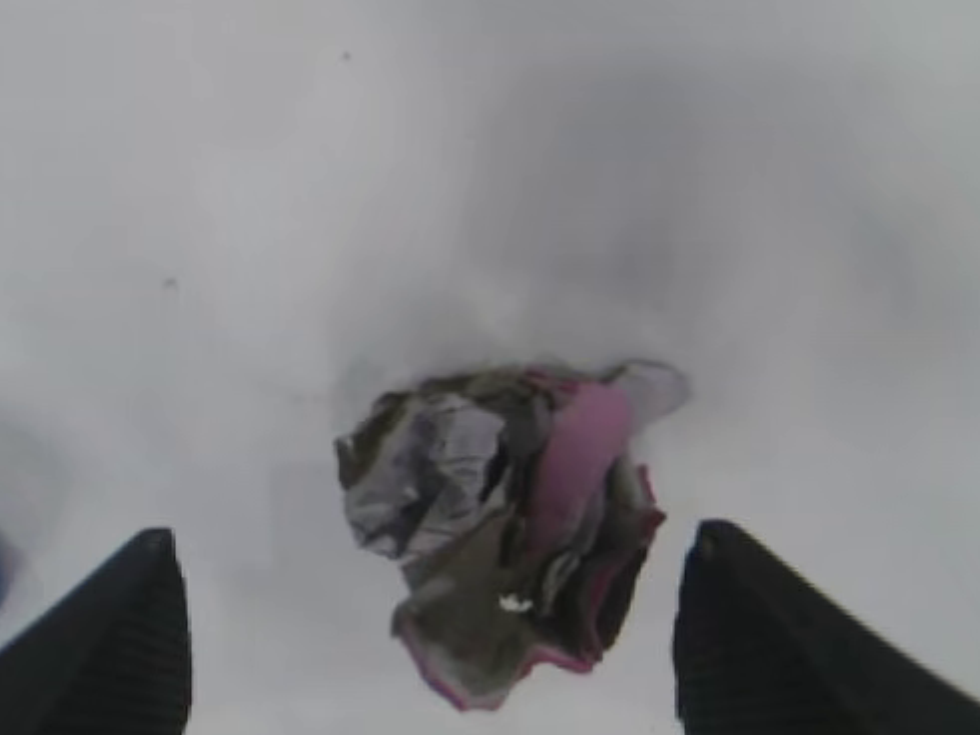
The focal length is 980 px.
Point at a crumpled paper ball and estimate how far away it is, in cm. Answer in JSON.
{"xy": [511, 518], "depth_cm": 11.7}
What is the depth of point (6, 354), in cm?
13.8
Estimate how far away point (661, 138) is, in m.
0.122
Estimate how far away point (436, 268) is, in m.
0.130
